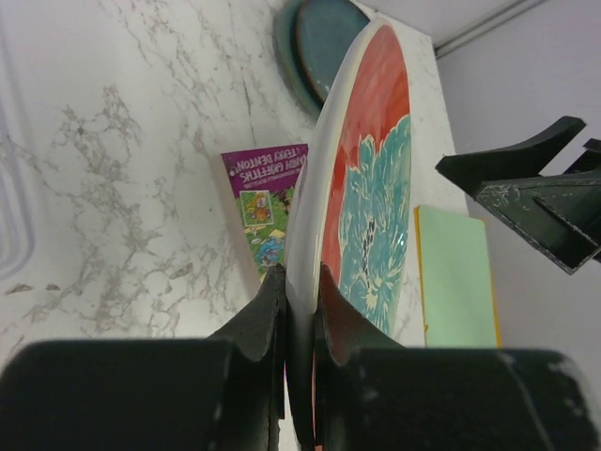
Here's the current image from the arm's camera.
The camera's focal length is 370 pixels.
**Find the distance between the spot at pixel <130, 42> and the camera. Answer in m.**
0.361 m

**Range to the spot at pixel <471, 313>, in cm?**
70.1 cm

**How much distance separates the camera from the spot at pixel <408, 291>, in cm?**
59.1 cm

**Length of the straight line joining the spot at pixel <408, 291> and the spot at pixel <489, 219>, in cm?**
35.0 cm

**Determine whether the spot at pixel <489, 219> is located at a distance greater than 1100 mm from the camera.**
no

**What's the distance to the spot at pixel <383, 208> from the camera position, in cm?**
24.9 cm

